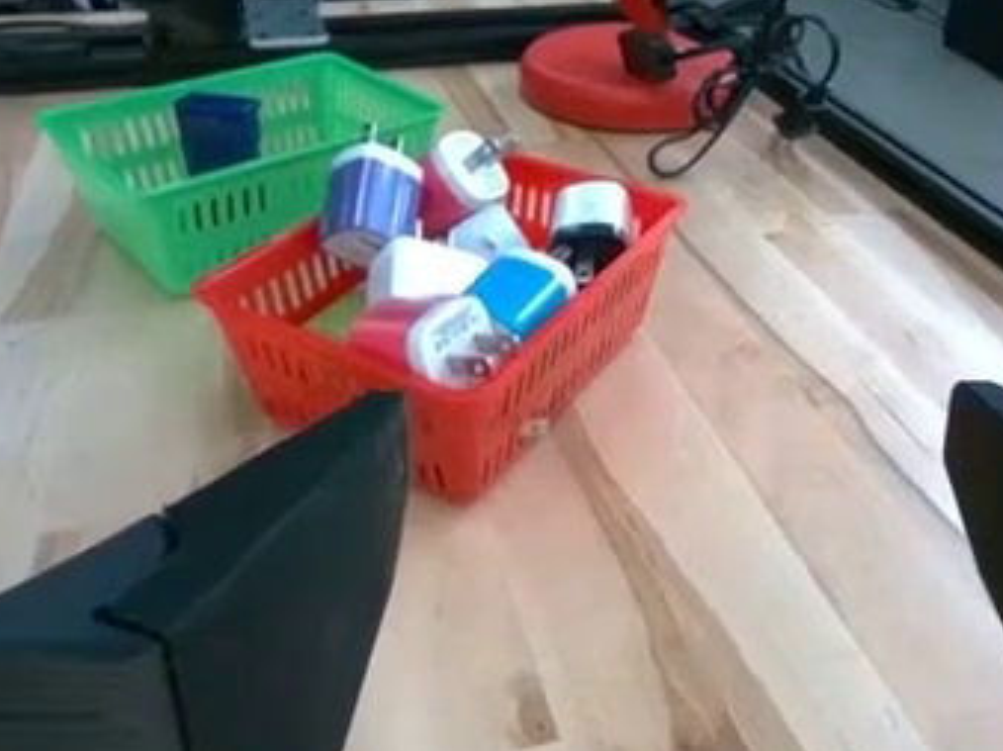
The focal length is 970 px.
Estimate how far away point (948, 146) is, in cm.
274.6
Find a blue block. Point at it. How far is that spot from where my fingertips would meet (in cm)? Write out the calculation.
Where the fingertips would meet: pixel (710, 445), depth: about 10.9 cm
Blue block: pixel (218, 126), depth: about 43.6 cm
Ahead = object depth - fingertip depth = 43.6 - 10.9 = 32.7 cm
Right of the fingertips: about -19.1 cm
Down from the fingertips: about -8.8 cm
Straight-line distance = sqrt(ahead^2 + right^2 + down^2) = sqrt(32.7^2 + (-19.1)^2 + (-8.8)^2) = 38.9 cm
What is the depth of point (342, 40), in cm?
67.2
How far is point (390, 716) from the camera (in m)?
0.247
